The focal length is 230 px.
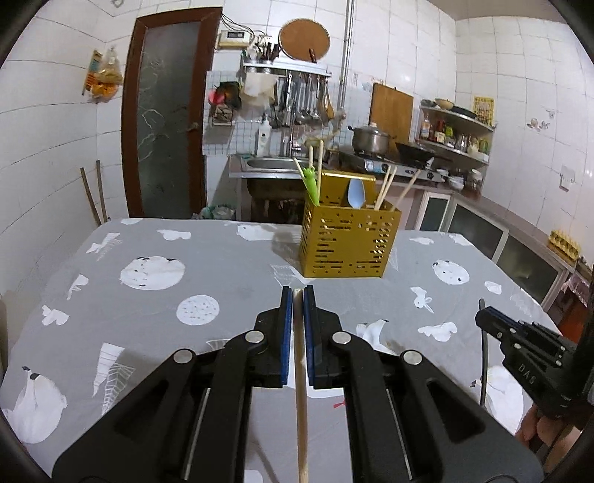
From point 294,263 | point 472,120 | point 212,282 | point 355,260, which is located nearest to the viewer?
point 212,282

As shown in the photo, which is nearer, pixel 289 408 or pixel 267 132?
pixel 289 408

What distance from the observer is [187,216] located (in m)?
1.59

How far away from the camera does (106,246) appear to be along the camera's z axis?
0.36m

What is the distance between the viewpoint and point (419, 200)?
1375 mm

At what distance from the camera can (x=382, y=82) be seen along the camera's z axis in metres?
1.45

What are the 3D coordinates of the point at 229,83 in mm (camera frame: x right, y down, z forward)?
(-429, -973, 1172)

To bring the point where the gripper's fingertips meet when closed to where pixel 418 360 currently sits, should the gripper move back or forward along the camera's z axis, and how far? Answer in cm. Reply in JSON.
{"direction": "back", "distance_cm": 7.2}

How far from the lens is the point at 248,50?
1101 mm

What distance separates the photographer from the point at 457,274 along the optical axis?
0.42m

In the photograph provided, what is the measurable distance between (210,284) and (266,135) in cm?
130.5

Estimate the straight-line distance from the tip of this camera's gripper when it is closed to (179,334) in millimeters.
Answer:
203

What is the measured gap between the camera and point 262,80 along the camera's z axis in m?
1.14

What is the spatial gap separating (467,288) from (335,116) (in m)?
1.45

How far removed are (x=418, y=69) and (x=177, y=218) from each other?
242.3cm

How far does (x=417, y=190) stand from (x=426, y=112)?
925 millimetres

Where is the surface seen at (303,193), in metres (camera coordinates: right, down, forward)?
(0.036, -0.229, 1.200)

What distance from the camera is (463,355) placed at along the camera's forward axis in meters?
0.23

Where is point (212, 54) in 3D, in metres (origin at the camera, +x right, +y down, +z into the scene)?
(-0.555, -1.199, 1.082)

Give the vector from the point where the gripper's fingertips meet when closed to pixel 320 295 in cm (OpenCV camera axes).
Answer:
(3.6, 5.5, 21.5)

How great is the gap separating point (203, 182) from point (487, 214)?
1.97 m

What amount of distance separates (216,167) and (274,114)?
53.4 cm

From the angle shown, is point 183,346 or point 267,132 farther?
point 267,132

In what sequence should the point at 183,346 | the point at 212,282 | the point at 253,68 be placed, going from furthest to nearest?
1. the point at 253,68
2. the point at 212,282
3. the point at 183,346

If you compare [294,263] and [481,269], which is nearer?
[294,263]

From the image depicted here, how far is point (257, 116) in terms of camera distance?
54.06 inches

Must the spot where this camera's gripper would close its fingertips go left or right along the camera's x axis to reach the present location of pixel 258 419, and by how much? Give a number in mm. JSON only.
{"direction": "left", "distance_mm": 37}
